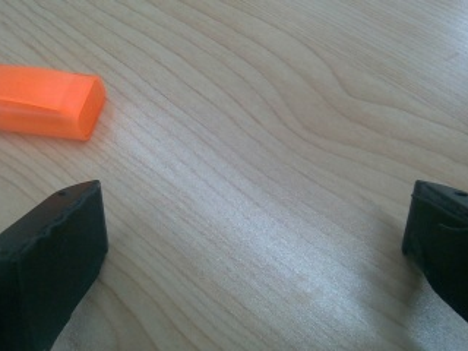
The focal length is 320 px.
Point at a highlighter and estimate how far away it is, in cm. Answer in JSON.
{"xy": [10, 95], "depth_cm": 10.7}
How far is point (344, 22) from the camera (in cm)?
14.3
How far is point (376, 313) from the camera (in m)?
0.088
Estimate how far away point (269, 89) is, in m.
0.126
